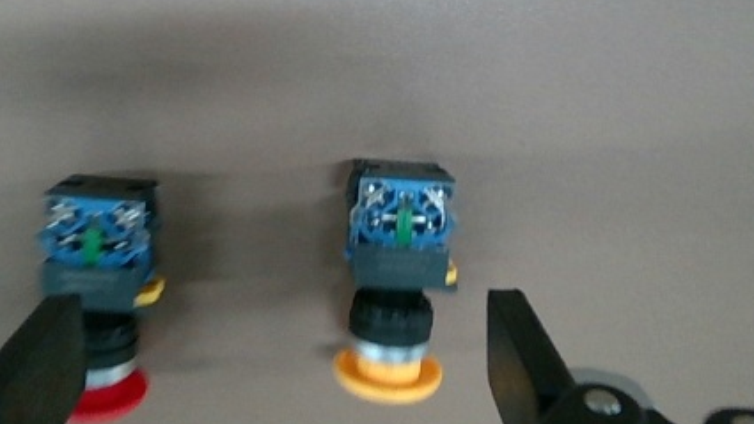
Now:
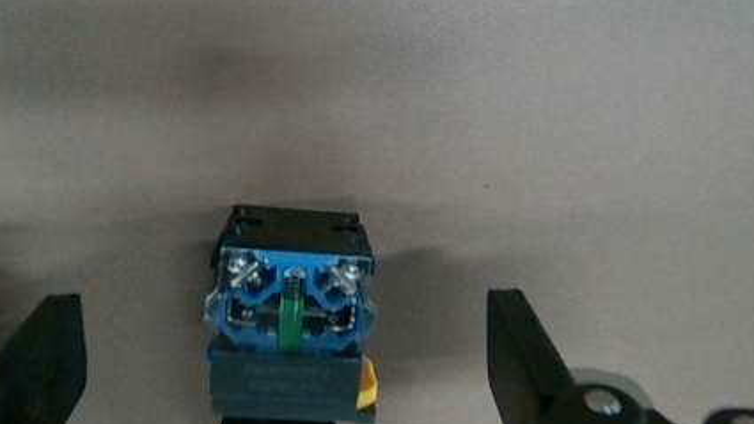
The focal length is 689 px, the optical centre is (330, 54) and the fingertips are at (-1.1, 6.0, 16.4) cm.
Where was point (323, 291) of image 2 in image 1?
[424, 206]
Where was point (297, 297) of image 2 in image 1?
[408, 210]
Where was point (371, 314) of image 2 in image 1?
[454, 222]
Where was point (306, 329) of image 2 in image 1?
[413, 230]
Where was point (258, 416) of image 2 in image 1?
[383, 286]
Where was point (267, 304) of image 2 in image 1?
[388, 214]
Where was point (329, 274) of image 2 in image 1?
[427, 195]
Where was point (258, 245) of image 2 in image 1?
[382, 176]
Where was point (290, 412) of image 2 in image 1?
[403, 284]
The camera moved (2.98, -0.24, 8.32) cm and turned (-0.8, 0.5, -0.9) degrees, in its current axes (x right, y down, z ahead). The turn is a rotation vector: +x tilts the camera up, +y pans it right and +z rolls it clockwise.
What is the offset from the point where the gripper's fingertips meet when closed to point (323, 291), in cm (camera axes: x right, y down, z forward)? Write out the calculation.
Match in image 1: (424, 206)
Lens distortion: small
Corrected for the turn = (424, 206) rotated by (0.8, -0.5, 0.9) degrees = (415, 197)
Disparity in y = 197 - 291 = -94 px
Pixels from centre = 197 - 54 = 143 px
Depth = (focal length * move down - pixels from centre * move ahead) / disparity = (689 * (-0.24) - 143 * 8.32) / (-94) = (-165.36 - 1189.76) / (-94) = -1355.12 / (-94) = 14.4 cm
Right of the camera = (x - centre x) * depth / focal length = (323 - 330) * 14.4 / 689 = -0.1 cm
Down from the camera = (y - centre y) * depth / focal length = (291 - 54) * 14.4 / 689 = 5.0 cm
From the fingertips = (right, down, depth) - fingertips = (-0.1, 5.0, 14.4) - (-1.1, 6.0, 16.4) = (1.0, -1.0, -2.0) cm
Between the fingers? maybe
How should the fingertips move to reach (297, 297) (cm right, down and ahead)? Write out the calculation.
Match in image 1: (408, 210)
Lens distortion: small
Corrected for the turn = (408, 210) rotated by (0.8, -0.5, 0.9) degrees = (399, 201)
Disparity in x = 399 - 297 = 102 px
Pixels from centre = 399 - 330 = 69 px
Depth = (focal length * move right - pixels from centre * move ahead) / disparity = (689 * 2.98 - 69 * 8.32) / 102 = (2053.22 - 574.08) / 102 = 1479.14 / 102 = 14.5 cm
Right of the camera = (x - centre x) * depth / focal length = (297 - 330) * 14.5 / 689 = -0.7 cm
Down from the camera = (y - centre y) * depth / focal length = (297 - 54) * 14.5 / 689 = 5.1 cm
From the fingertips = (right, down, depth) - fingertips = (-0.7, 5.1, 14.5) - (-1.1, 6.0, 16.4) = (0.4, -0.9, -1.9) cm
Between the fingers? maybe
